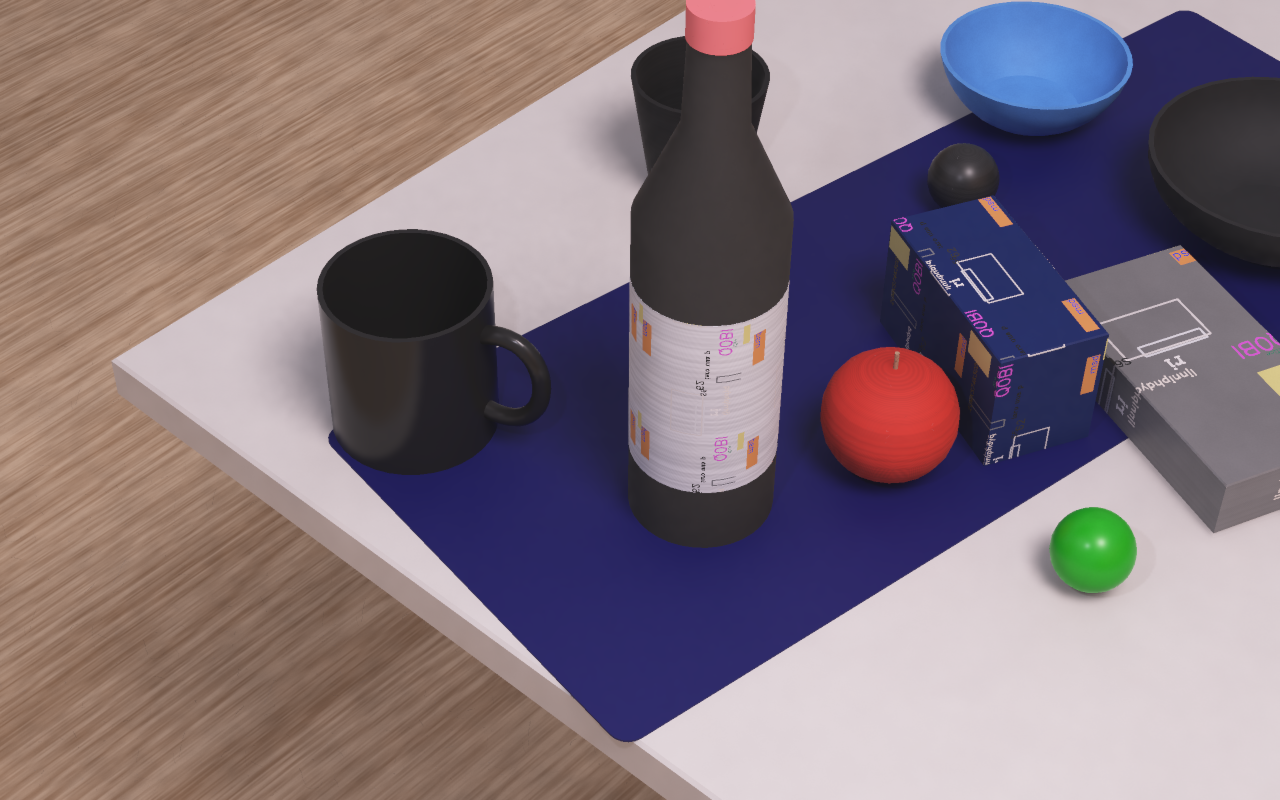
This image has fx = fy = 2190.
<question>Would you say the spot at pixel [282, 708] is behind the ball near [962, 175], depth-wise, from the camera's view?</question>
<answer>yes</answer>
<question>Tell me the distance between the camera and the bottle near [708, 302]. (Unit: centimetres)</question>
<answer>100.3 cm</answer>
<question>Which object has the greater depth, the box near [994, 327] or the spot at pixel [316, 550]?</question>
<answer>the spot at pixel [316, 550]</answer>
<question>Tell me the distance between the camera and the spot at pixel [373, 363]. (Unit: centimetres)</question>
<answer>110.0 cm</answer>
<question>Give me the depth of the spot at pixel [875, 352]. (Unit: centimetres)</question>
<answer>113.1 cm</answer>
<question>Can you tell how far the spot at pixel [511, 346] is from the camera, in centimetres?</question>
<answer>111.0 cm</answer>
<question>I want to know how far the spot at pixel [975, 261] is from the camera. (Unit: centimetres)</question>
<answer>116.8 cm</answer>
